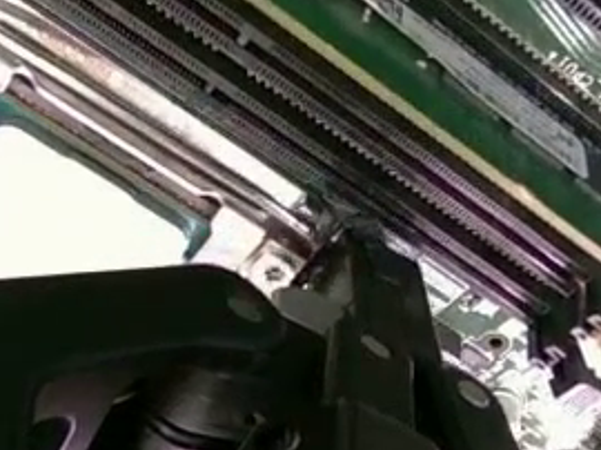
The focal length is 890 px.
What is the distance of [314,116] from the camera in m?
0.148

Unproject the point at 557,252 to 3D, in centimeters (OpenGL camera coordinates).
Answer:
(4.4, -0.5, -15.2)

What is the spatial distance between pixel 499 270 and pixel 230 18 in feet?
0.208

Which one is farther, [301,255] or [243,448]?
[301,255]

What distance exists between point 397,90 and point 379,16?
1.2 centimetres

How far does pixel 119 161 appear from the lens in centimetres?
15.8

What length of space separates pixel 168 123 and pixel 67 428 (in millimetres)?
71

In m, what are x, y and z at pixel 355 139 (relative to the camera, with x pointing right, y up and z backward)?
(0.009, 0.014, -0.147)

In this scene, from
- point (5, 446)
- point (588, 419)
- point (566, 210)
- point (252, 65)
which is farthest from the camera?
point (588, 419)

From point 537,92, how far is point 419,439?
63 mm

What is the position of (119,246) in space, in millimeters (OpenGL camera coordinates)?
(-34, -4, -165)

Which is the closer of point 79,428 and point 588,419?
point 79,428

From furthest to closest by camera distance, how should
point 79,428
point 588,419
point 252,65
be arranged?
point 588,419, point 252,65, point 79,428

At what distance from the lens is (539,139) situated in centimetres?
12.3

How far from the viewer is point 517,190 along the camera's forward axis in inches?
4.44

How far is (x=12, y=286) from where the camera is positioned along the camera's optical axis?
3.77 inches

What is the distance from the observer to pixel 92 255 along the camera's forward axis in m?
0.167

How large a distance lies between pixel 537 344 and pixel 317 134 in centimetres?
5.4

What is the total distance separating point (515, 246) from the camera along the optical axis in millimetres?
153

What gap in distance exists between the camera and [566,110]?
0.137m

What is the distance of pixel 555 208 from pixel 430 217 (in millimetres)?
42

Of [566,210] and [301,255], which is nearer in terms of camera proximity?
[566,210]

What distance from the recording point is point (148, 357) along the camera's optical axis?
0.318ft
